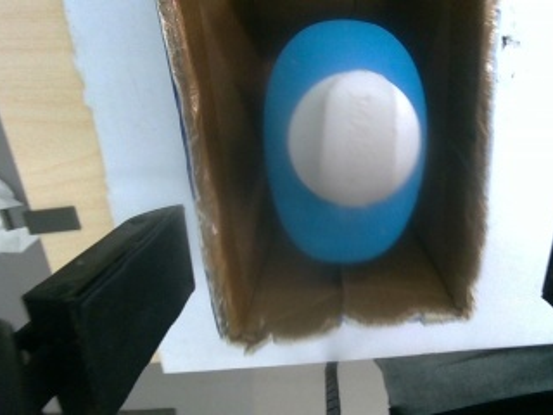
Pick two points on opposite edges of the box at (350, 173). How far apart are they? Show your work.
True size ≈ 9.7 cm
Edge pixels: (194, 173), (486, 173)
Apparent size = 486 - 194 = 292 px
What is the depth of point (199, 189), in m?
0.129
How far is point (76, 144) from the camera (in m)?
0.303
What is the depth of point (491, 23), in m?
0.113
